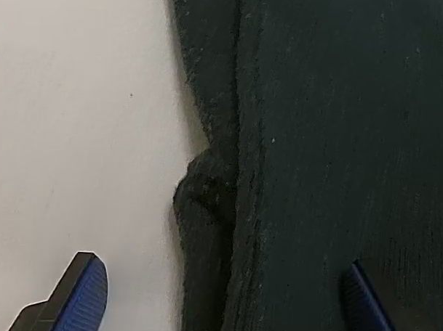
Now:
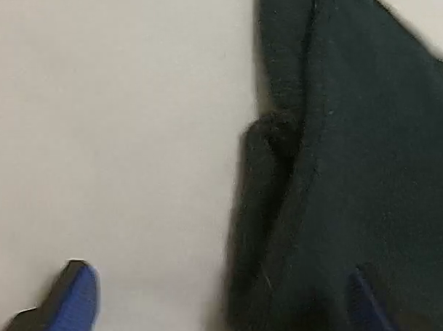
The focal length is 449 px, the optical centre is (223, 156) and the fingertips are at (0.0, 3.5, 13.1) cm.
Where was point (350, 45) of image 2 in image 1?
[299, 6]
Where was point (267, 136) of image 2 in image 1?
[196, 199]
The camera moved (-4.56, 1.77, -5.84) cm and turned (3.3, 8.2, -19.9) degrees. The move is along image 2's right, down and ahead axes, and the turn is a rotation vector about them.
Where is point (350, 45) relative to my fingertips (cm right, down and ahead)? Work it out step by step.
Same point in image 1: (299, 6)
Lens distortion: small
Corrected for the turn = (299, 6) rotated by (-3.3, -8.2, 19.9) degrees = (275, 59)
Shift in x = 275 - 350 = -75 px
Pixels from centre = 275 - 223 = 52 px
Depth = (focal length × move right - pixels from centre × move ahead) / shift = (449 × (-4.56) - 52 × (-5.84)) / (-75) = (-2047.44 - (-303.68)) / (-75) = -1743.76 / (-75) = 23.3 cm
Right of the camera ≈ 7.0 cm
Down from the camera ≈ -6.1 cm
From the fingertips = (right, down, depth) - fingertips = (7.0, -6.1, 23.3) - (0.0, 3.5, 13.1) = (7.0, -9.6, 10.2) cm
If I closed now, would that point be between the fingertips? no
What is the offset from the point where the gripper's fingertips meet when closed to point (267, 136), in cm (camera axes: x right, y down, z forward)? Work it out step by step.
Same point in image 1: (196, 199)
Lens distortion: small
Corrected for the turn = (196, 199) rotated by (-3.3, -8.2, 19.9) degrees = (113, 203)
Shift in x = 113 - 267 = -154 px
Pixels from centre = 113 - 223 = -110 px
Depth = (focal length × move right - pixels from centre × move ahead) / shift = (449 × (-4.56) - (-110) × (-5.84)) / (-154) = (-2047.44 - 642.4) / (-154) = -2689.84 / (-154) = 17.5 cm
Right of the camera = (x - centre x) × depth / focal length = (267 - 223) × 17.5 / 449 = 1.7 cm
Down from the camera = (y - centre y) × depth / focal length = (136 - 156) × 17.5 / 449 = -0.8 cm
From the fingertips = (right, down, depth) - fingertips = (1.7, -0.8, 17.5) - (0.0, 3.5, 13.1) = (1.7, -4.3, 4.4) cm
If I closed now, would that point be between the fingertips? no
